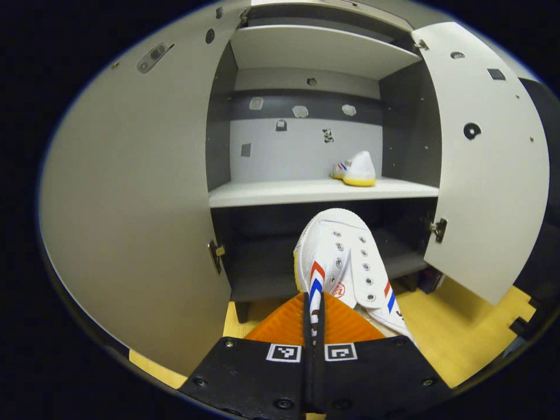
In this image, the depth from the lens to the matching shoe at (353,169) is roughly 31.5 cm.
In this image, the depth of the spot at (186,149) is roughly 18.6 cm.
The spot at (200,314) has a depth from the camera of 17.7 cm.
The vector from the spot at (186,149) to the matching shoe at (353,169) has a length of 27.6 cm.
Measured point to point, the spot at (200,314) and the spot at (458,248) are 45.4 cm apart.
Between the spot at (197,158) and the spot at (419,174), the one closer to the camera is the spot at (197,158).
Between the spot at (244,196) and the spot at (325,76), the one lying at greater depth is the spot at (325,76).
